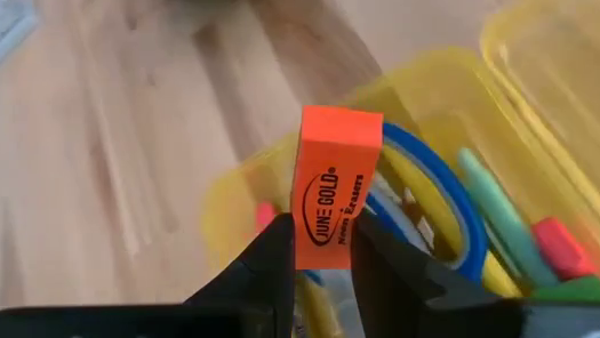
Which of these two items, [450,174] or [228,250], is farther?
[228,250]

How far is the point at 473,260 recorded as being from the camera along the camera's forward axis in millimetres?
122

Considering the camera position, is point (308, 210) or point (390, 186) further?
point (390, 186)

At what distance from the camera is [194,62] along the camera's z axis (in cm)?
22.1

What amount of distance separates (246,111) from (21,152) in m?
0.199

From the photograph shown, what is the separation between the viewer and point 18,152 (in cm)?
27.3

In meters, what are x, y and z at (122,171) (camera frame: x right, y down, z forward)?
(-0.111, 0.002, 0.227)

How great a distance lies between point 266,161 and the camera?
18.7 cm

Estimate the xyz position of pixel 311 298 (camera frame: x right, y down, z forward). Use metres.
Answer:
(0.005, 0.057, 0.162)

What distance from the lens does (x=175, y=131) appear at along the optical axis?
0.708 feet

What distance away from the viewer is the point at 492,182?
140 mm

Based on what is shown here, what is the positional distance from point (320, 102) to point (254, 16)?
72 mm

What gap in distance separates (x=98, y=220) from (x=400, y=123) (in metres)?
0.189

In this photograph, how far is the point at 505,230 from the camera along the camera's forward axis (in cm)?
13.5

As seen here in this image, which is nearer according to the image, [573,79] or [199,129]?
[573,79]

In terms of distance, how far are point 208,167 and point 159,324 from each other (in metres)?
0.173

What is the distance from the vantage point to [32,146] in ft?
0.878

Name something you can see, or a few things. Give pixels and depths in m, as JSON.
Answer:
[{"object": "blue-handled scissors", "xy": [450, 198], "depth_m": 0.132}, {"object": "small orange rectangular eraser", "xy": [337, 185], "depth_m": 0.091}]
